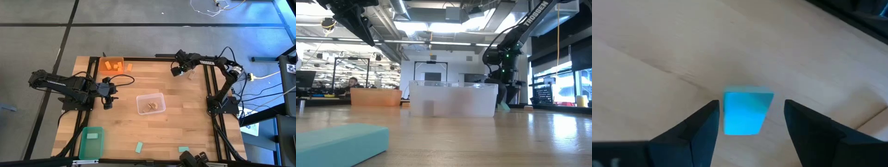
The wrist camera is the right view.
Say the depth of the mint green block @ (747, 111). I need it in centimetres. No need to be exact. 10 cm.
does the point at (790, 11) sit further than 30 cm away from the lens No.
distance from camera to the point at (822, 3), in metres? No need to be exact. 0.11 m.
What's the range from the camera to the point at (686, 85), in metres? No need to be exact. 0.12 m.
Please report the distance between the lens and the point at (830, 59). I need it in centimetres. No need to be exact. 12 cm.
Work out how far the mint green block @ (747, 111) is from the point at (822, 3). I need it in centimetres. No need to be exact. 10 cm.
